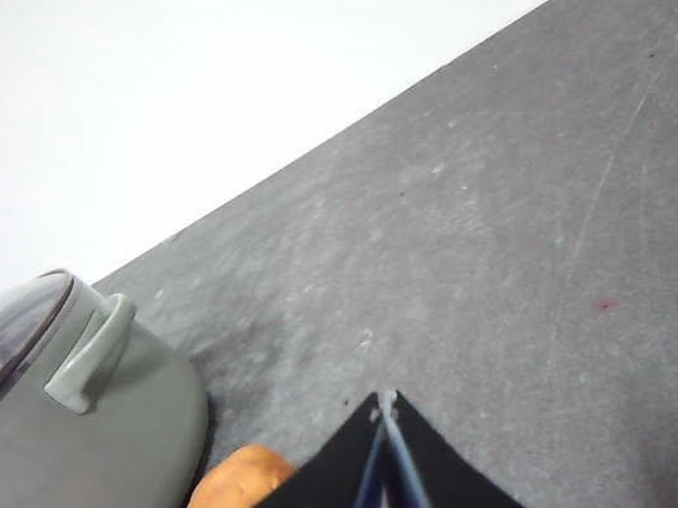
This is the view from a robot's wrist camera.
Q: If a sideways scanning beam hits the oval orange-brown potato at pixel (x=242, y=480) after the lid at pixel (x=13, y=320), is it travelling toward the right or left?
Options: left | right
A: right
Q: After a horizontal flip of the picture, would the lid at pixel (x=13, y=320) sit further to the left or right than the oval orange-brown potato at pixel (x=242, y=480)?
Options: left | right
A: right
Q: If you crop this photo from the bottom edge upward, is the lid at pixel (x=13, y=320) the last of the two to be cut away, compared with the oval orange-brown potato at pixel (x=242, y=480)?
Options: no | yes
A: yes
Q: Would a line sliding down from the top of the photo reach the lid at pixel (x=13, y=320) before the oval orange-brown potato at pixel (x=242, y=480)?
Options: no | yes
A: yes
Q: Assuming identical actual sizes, which would cover fewer pixels: the oval orange-brown potato at pixel (x=242, y=480) or the lid at pixel (x=13, y=320)?
Options: the oval orange-brown potato | the lid
A: the lid
